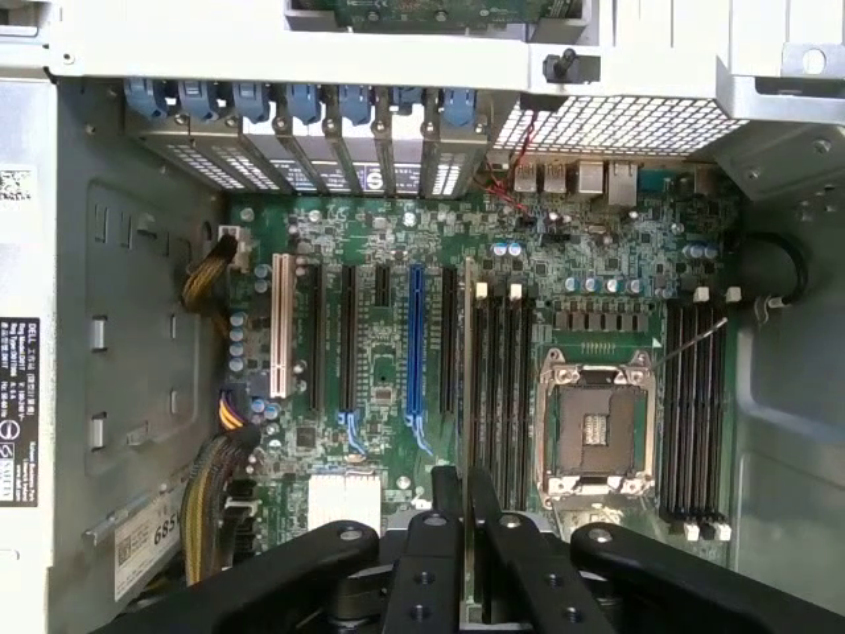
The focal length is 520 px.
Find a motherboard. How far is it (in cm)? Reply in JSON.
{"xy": [494, 333], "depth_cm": 32.3}
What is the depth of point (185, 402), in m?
0.279
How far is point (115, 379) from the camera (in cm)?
21.2
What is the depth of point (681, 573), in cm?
8.7
